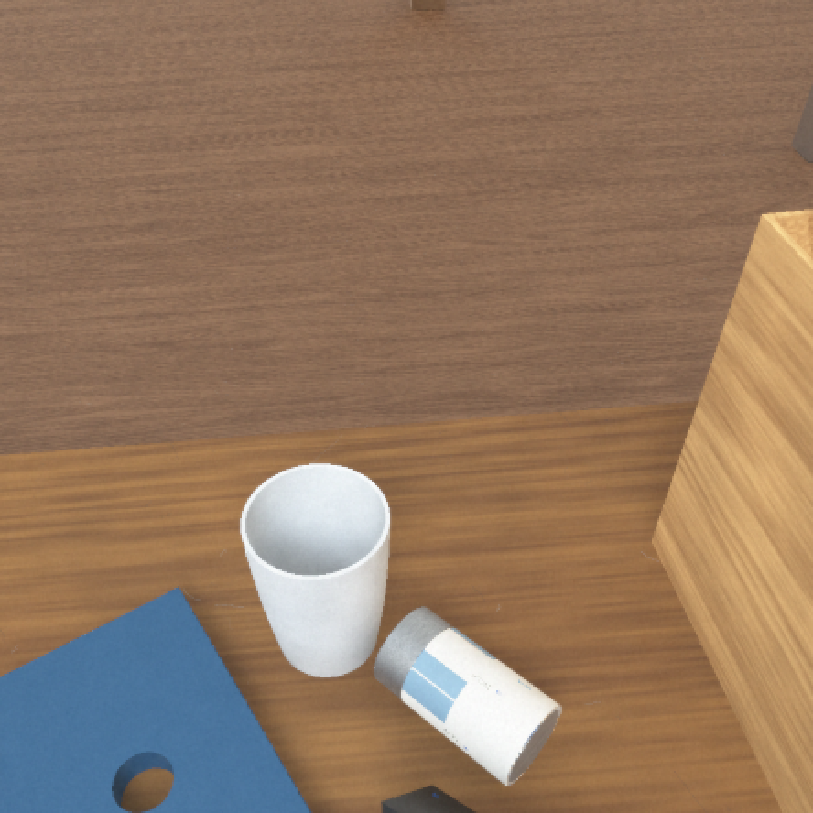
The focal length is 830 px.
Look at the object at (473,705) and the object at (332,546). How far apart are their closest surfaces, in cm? 0.8
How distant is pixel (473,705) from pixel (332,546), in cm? 8.7
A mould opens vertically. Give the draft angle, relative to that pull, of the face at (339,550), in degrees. 6
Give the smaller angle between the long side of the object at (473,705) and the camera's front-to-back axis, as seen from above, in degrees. 49
